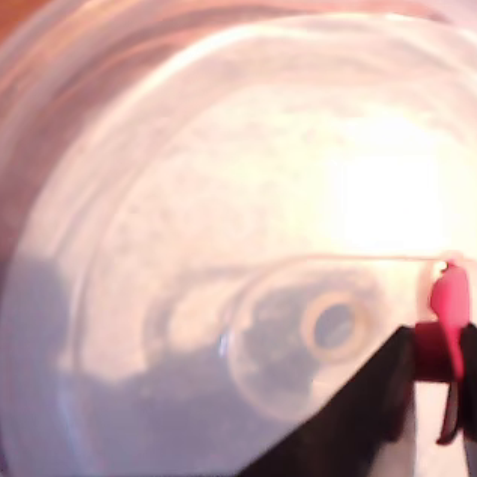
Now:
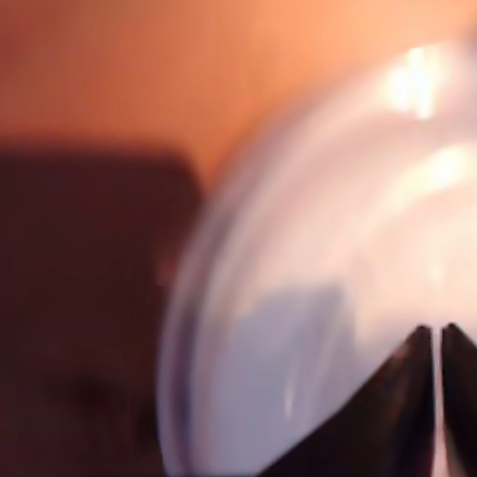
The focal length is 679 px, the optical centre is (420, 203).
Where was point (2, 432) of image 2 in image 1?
out of view
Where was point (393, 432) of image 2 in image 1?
on the gripper
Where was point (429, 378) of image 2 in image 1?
on the gripper
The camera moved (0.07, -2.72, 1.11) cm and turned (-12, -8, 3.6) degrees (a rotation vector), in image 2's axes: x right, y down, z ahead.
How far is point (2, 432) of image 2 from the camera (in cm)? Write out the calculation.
Same point in image 1: out of view, so can't triangulate
Estimated depth ≈ 19.5 cm
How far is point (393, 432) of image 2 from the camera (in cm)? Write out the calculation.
Same point in image 1: it moves with the camera, so can't triangulate
Estimated depth ≈ 9.1 cm
